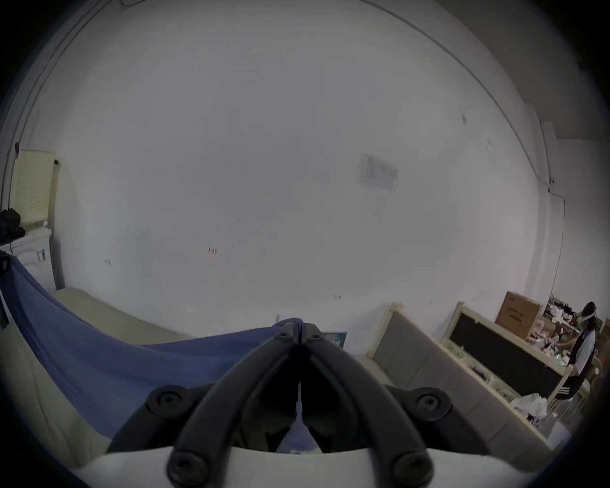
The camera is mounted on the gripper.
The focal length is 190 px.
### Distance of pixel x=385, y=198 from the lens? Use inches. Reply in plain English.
The depth of pixel x=385, y=198 is 32.7 inches.

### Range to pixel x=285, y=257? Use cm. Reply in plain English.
Pixel x=285, y=257 appears at a camera distance of 79.0 centimetres.

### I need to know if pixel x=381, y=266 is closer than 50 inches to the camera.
Yep

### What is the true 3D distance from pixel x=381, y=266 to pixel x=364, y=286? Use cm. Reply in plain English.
Pixel x=364, y=286 lies at a distance from pixel x=381, y=266 of about 13.4 centimetres.

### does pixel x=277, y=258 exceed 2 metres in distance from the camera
Nope

